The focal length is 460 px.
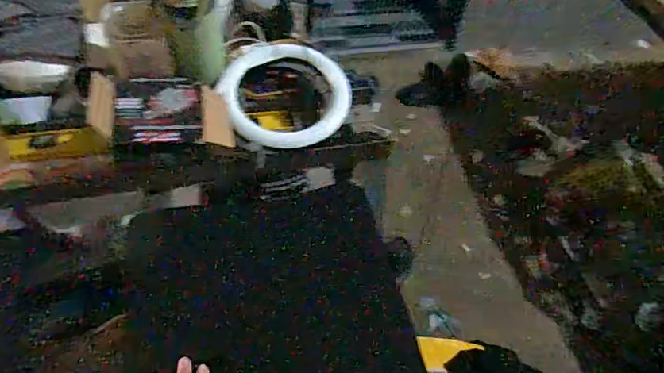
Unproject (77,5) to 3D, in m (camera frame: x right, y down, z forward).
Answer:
(-0.533, -0.378, 0.966)

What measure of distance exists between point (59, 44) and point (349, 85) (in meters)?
0.597

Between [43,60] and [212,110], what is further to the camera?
[43,60]

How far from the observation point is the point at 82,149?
2.334ft

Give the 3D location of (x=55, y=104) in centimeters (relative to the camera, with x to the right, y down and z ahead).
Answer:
(-54.0, -16.0, 90.0)

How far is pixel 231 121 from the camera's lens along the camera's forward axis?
32.29 inches

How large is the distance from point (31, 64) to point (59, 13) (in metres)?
0.136

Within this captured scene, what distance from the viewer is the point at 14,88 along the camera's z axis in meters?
0.846

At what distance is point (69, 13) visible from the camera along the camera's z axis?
3.132 feet

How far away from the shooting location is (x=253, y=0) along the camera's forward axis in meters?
1.112

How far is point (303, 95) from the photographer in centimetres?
95.6

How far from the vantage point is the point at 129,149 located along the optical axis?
74.6 centimetres

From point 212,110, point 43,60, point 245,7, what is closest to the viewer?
point 212,110

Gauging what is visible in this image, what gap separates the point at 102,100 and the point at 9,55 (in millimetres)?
271

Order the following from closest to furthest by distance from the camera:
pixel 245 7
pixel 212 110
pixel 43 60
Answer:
pixel 212 110 → pixel 43 60 → pixel 245 7

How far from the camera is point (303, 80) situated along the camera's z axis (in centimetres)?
95.6

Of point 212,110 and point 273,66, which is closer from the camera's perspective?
point 212,110

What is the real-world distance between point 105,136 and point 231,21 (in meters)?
0.484

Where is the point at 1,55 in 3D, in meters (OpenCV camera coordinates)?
(-0.600, -0.237, 0.836)

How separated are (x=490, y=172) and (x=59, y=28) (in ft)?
2.917

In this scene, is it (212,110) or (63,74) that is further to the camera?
(63,74)

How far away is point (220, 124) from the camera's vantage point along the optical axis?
2.643 feet
